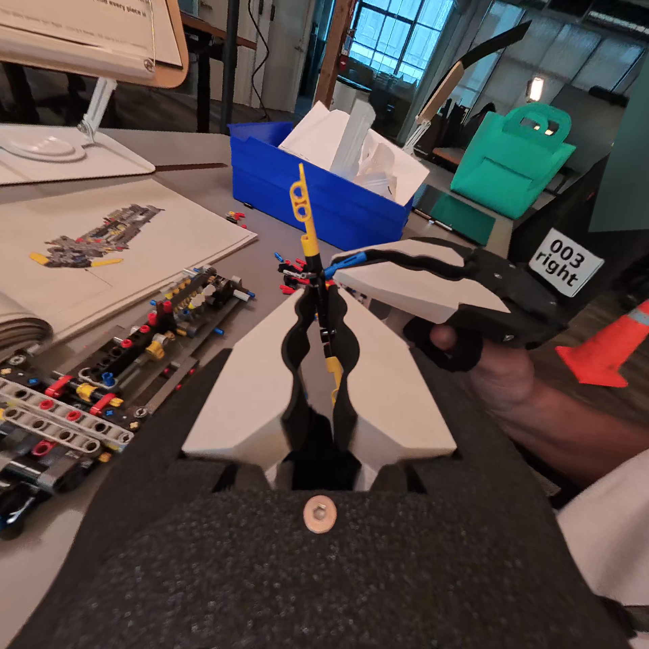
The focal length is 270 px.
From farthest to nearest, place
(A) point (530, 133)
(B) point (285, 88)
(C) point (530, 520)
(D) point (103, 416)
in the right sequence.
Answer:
(B) point (285, 88)
(A) point (530, 133)
(D) point (103, 416)
(C) point (530, 520)

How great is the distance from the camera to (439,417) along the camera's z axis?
7.2 centimetres

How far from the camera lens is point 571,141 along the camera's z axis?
427.0 cm

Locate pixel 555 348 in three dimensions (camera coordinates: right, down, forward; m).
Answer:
(1.582, 0.166, 1.867)

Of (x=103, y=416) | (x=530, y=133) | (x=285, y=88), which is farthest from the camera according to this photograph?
(x=285, y=88)

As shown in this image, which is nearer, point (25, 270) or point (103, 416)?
point (103, 416)

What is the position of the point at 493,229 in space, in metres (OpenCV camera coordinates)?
(0.539, -0.302, 0.868)

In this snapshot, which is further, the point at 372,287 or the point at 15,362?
the point at 15,362

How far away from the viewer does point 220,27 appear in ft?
10.83

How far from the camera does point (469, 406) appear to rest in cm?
7.5

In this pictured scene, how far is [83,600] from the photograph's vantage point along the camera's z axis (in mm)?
41

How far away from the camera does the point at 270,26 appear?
3.80m

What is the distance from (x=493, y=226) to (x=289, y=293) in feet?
2.78

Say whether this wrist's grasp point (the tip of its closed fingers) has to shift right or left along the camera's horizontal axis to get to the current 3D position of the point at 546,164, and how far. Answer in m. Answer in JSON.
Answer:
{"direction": "right", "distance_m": 0.756}

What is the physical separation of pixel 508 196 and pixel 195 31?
188.5 centimetres

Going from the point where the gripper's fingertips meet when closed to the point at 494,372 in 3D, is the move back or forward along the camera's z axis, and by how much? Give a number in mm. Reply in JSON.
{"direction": "forward", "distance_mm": 28}

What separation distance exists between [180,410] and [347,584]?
0.182 feet

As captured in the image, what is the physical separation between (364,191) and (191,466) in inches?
15.24

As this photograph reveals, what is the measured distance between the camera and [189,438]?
6.7cm

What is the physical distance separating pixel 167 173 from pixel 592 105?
21.267 feet

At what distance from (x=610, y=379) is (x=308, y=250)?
238.8 cm

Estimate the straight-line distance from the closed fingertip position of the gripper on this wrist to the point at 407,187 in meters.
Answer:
0.44

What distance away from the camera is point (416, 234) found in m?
0.61

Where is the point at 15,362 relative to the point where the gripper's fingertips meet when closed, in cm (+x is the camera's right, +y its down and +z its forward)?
(-18.7, 3.7, 1.2)

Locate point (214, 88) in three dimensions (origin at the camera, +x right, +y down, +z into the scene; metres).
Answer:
(-1.471, -3.162, 3.641)

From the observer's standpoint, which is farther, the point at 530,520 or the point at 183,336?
the point at 183,336

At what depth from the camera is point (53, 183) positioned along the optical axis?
1.110 ft
